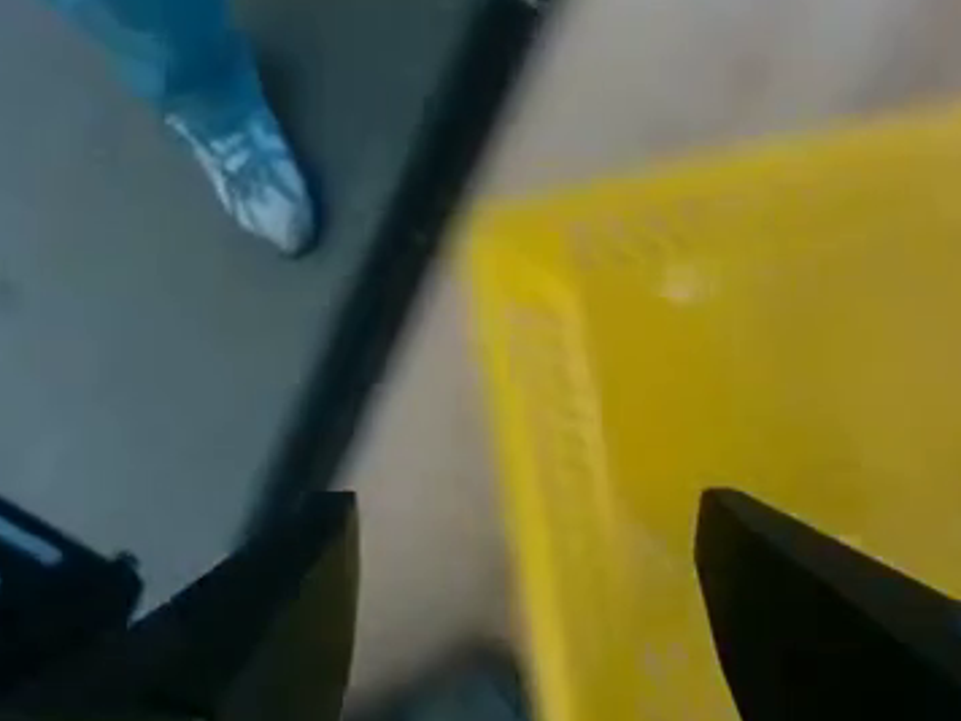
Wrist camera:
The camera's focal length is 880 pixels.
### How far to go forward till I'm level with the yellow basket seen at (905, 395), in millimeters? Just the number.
100

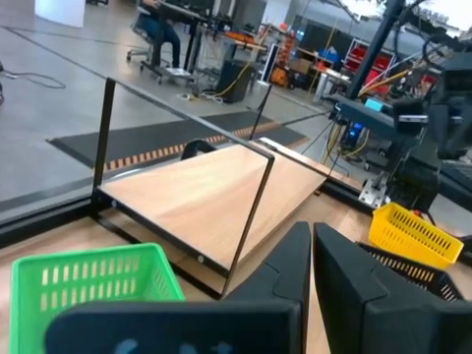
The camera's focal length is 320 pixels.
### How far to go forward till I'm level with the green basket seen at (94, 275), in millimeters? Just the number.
142

